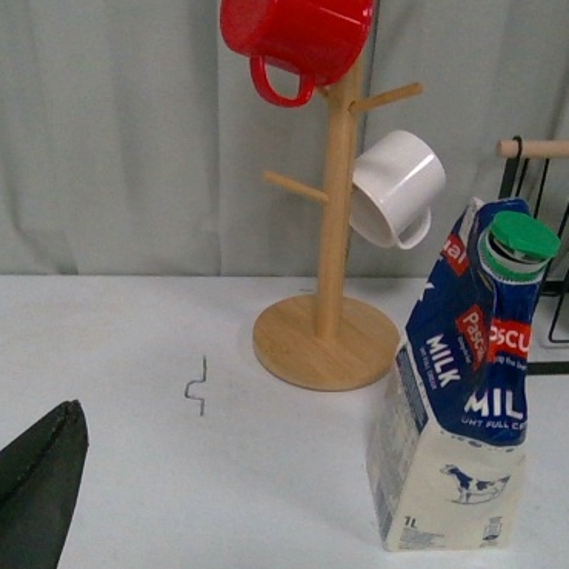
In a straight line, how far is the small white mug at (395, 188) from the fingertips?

~37.9 cm

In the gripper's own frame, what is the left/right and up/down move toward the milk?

right: 8.3 cm, down: 13.5 cm

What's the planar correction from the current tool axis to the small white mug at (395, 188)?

right: 8.7 cm, down: 10.2 cm

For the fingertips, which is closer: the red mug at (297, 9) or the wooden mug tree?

the red mug

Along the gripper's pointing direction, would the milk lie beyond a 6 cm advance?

yes

